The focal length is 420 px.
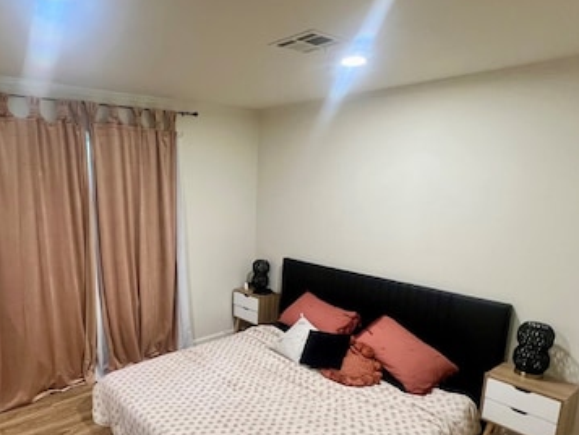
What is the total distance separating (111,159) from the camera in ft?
10.5

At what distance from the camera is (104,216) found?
10.5 ft

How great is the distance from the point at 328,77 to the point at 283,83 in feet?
1.08

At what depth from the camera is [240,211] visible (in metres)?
4.32

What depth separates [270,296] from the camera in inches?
163

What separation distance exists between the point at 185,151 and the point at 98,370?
2.06 m

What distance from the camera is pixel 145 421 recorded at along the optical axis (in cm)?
215

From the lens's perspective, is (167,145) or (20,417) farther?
(167,145)

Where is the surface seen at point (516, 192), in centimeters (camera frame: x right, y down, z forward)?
(133, -12, 295)

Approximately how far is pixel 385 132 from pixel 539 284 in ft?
4.75

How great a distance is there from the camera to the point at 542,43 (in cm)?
247

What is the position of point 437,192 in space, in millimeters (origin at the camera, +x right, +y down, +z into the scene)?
(971, -144, 3254)

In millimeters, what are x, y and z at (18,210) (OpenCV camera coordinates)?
(-1914, -57, 2705)

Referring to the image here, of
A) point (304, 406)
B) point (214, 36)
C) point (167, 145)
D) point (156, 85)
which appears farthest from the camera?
point (167, 145)

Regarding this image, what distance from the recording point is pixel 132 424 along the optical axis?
223 cm

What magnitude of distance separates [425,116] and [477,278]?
1.16 metres

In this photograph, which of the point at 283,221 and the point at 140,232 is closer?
the point at 140,232

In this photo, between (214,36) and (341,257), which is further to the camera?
(341,257)

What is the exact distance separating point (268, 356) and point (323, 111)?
2.10 metres

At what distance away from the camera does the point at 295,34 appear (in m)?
2.13

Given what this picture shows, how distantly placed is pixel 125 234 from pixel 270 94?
1.61 m

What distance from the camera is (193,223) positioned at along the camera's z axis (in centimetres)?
391

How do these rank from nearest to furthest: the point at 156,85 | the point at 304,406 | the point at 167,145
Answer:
the point at 304,406, the point at 156,85, the point at 167,145
